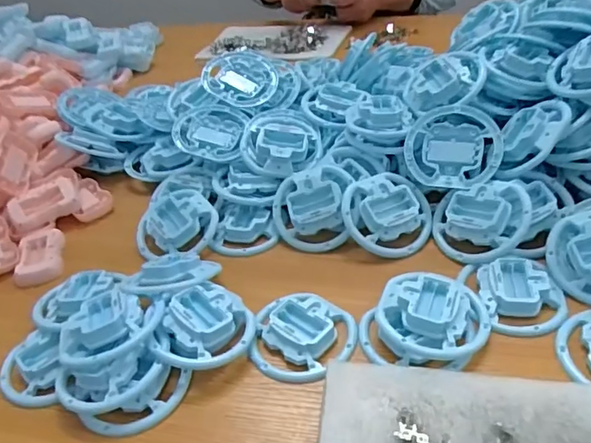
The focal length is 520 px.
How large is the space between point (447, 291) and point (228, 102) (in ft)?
1.32

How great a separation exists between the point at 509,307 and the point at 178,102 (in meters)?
0.52

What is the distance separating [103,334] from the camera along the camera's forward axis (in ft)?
1.56

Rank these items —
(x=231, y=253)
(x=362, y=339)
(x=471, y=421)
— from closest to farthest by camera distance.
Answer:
(x=471, y=421)
(x=362, y=339)
(x=231, y=253)

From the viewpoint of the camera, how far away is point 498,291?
496 millimetres

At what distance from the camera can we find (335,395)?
439 millimetres

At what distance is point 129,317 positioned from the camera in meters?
0.47

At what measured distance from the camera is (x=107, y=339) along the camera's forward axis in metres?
0.47

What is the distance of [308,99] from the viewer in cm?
71.9

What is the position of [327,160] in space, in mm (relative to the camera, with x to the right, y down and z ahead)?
(40, -75, 641)

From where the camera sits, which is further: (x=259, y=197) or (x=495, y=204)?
(x=259, y=197)

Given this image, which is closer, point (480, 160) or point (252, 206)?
point (480, 160)

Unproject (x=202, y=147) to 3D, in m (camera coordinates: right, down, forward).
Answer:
(-0.120, -0.096, 0.677)

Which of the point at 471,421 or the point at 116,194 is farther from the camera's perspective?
the point at 116,194

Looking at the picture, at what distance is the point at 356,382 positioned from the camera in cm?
44.6

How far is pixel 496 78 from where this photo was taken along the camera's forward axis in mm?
628

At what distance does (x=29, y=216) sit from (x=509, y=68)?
0.62 m

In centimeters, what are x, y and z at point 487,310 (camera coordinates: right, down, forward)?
(18.1, 8.4, 49.2)

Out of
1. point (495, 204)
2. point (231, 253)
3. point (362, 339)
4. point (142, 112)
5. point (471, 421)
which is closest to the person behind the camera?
point (471, 421)

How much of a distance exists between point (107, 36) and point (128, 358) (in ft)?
2.90

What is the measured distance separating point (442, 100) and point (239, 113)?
268mm

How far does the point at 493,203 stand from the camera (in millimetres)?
544

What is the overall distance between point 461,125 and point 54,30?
2.863 feet
